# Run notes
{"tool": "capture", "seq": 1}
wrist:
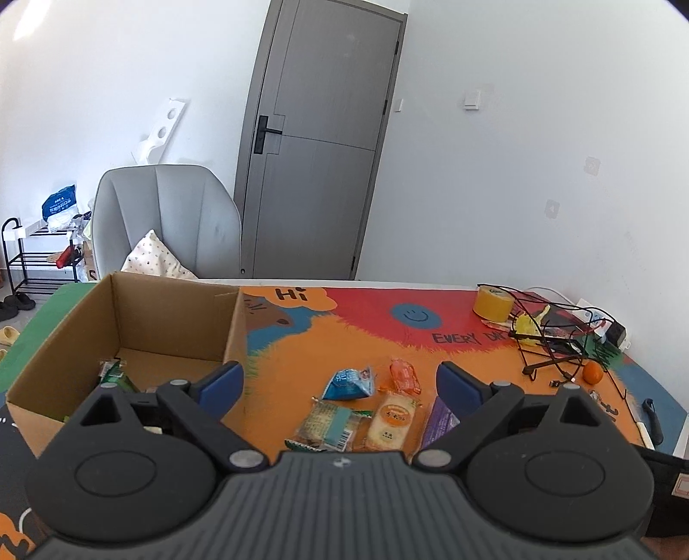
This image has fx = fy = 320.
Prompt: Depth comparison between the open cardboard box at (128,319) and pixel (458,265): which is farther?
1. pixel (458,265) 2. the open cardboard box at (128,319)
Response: 1

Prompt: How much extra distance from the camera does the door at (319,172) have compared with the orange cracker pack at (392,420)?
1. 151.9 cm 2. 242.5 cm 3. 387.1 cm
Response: 1

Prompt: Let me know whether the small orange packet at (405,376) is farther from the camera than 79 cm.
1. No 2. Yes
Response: 1

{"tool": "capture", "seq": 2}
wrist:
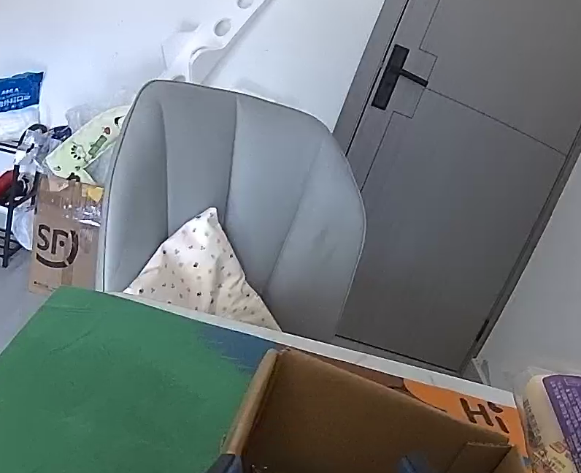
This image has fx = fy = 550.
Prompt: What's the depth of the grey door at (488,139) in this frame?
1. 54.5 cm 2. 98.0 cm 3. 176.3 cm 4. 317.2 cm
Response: 3

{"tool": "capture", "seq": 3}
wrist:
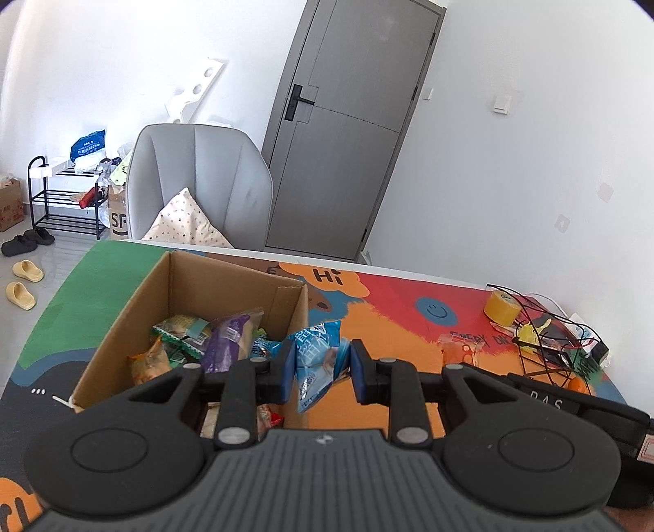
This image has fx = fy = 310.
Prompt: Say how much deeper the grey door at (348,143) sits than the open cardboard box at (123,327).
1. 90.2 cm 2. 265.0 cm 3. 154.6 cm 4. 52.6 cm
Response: 3

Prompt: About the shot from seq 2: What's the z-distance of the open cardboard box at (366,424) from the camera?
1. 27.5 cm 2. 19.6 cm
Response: 1

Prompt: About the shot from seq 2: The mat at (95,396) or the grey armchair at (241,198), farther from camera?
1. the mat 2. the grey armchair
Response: 2

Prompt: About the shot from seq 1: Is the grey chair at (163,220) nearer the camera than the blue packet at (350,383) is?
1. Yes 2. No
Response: 2

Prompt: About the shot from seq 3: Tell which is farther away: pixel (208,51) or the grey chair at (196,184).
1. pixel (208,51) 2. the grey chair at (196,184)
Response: 1

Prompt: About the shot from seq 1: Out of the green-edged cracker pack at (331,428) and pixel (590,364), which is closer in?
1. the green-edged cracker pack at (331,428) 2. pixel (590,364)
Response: 1

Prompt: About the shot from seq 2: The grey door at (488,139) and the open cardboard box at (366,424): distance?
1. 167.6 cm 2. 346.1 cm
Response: 1

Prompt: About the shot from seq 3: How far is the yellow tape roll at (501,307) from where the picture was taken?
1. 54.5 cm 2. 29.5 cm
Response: 1

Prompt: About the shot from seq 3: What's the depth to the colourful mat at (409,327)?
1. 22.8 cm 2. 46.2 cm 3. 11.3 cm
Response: 2

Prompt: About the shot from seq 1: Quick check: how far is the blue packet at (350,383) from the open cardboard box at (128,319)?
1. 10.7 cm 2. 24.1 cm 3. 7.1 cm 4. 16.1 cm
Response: 2

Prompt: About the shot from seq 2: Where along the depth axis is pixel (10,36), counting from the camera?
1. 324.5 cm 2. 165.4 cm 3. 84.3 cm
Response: 2

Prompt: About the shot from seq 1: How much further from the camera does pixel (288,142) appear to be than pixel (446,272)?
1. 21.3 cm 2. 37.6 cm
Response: 2

